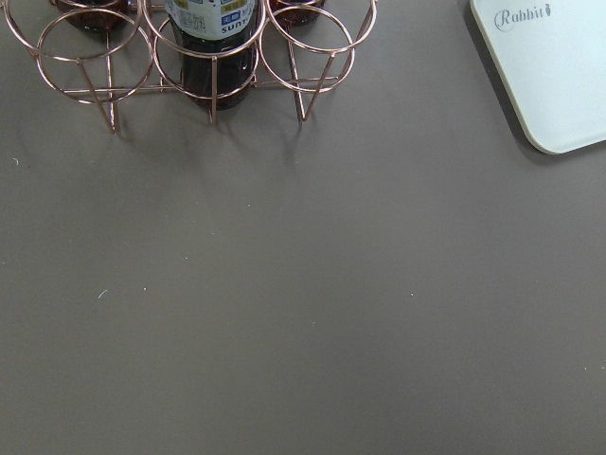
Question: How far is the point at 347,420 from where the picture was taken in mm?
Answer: Around 388 millimetres.

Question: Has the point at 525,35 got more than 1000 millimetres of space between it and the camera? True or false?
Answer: false

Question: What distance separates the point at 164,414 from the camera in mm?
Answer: 360 millimetres.

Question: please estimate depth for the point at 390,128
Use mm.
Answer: Depth: 458 millimetres.

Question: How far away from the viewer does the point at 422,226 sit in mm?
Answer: Somewhere near 442 millimetres.

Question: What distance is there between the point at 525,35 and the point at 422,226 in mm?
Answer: I'd say 277 millimetres.

